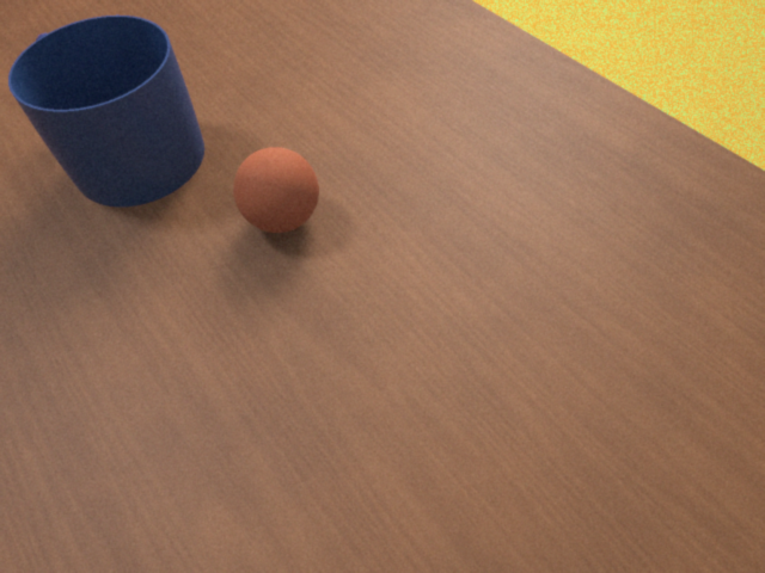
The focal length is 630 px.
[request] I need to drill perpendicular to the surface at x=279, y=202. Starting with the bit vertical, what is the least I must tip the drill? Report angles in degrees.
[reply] 62°
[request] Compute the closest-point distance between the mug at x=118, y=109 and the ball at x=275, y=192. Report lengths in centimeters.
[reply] 4.1 centimeters
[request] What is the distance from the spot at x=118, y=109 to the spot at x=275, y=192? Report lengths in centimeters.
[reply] 7.9 centimeters
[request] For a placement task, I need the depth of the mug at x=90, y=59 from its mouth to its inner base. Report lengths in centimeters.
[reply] 5.7 centimeters
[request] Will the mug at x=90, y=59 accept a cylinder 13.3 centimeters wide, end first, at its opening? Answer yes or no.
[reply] no
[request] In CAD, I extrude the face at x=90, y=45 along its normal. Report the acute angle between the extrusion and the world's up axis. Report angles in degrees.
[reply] 90°
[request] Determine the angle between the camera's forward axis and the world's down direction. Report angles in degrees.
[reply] 36°
